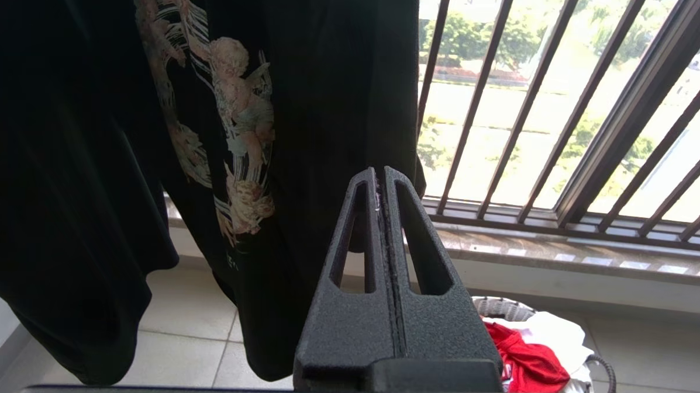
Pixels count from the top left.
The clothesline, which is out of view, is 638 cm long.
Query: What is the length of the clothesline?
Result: The clothesline is 638 cm long.
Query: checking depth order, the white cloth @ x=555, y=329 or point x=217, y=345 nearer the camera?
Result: The white cloth @ x=555, y=329
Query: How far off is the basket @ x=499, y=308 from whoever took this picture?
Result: ~39.5 inches
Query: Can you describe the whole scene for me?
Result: Dark clothing hangs beside a barred window, and part of it carries a pale print of cherub-like figures. A basket holding red and white fabric sits on the tiled floor below the window ledge. A black gripper reaches into the view from the bottom, and sunlit greenery is visible outside.
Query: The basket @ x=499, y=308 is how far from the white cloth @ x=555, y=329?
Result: ~5.3 inches
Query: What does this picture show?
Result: It shows a black gripper in front of hanging dark clothes and a basket of red and white fabric, next to a sunny window with bars.
